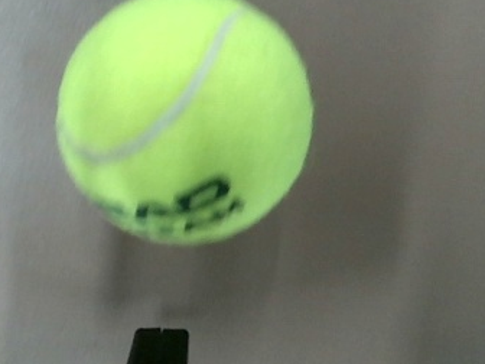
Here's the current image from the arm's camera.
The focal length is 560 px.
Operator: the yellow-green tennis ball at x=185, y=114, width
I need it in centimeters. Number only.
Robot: 6.2
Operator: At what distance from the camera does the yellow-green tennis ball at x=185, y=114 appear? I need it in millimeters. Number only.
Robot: 121
